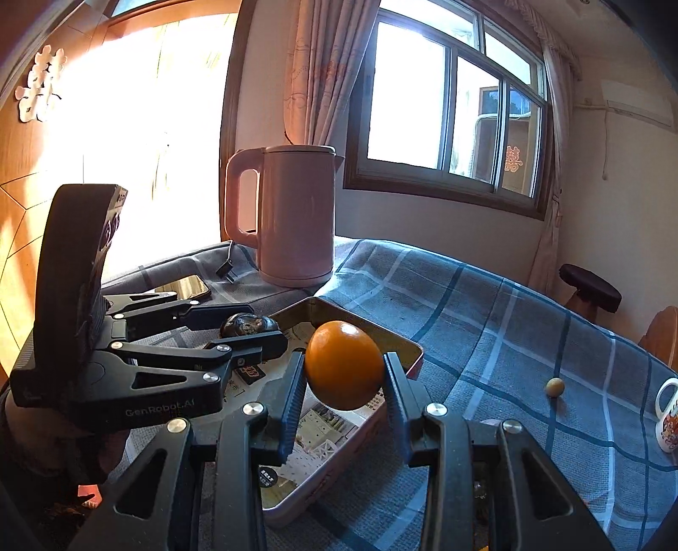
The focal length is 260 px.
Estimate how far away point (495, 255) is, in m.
1.680
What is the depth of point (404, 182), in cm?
120.3
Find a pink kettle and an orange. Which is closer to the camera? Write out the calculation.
Pink kettle: pixel (293, 240), depth ≈ 40.4 cm
Orange: pixel (344, 366), depth ≈ 10.0 cm
Depths: 10.0 < 40.4
Answer: orange
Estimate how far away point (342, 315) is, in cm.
29.2
